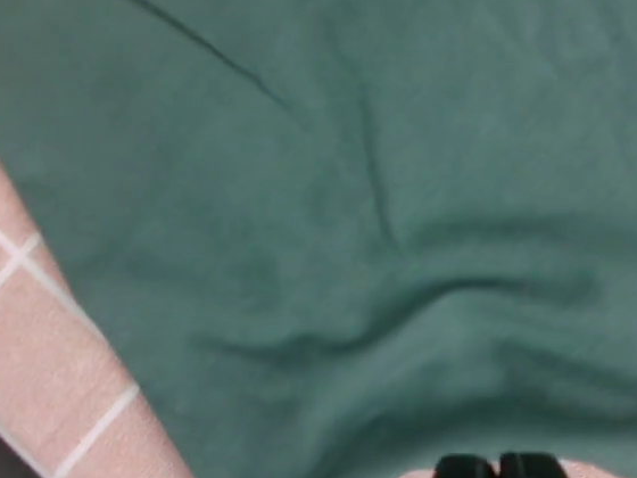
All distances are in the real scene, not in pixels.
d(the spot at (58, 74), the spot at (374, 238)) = 9.9 cm.
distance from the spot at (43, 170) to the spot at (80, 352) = 5.1 cm.
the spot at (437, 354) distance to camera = 26.6 cm.
